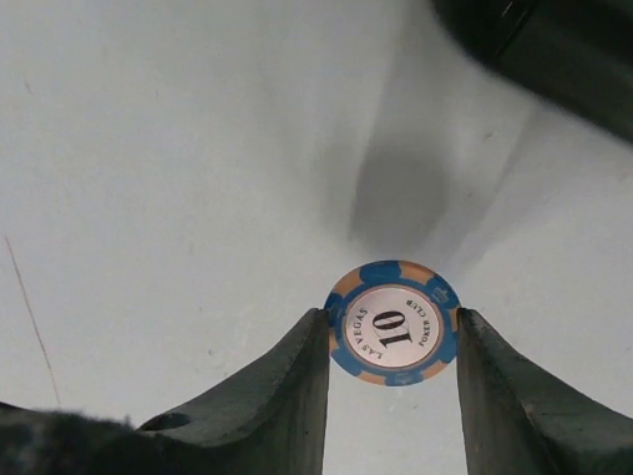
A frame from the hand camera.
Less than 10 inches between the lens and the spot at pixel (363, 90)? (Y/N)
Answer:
Y
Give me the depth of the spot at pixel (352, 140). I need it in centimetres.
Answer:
15.1 centimetres
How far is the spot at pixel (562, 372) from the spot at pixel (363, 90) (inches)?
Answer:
4.5 inches
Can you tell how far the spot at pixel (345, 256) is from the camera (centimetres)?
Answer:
16.6 centimetres
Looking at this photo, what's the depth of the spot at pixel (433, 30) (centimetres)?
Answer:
13.5 centimetres
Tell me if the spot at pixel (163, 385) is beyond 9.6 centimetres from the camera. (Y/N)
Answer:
Y
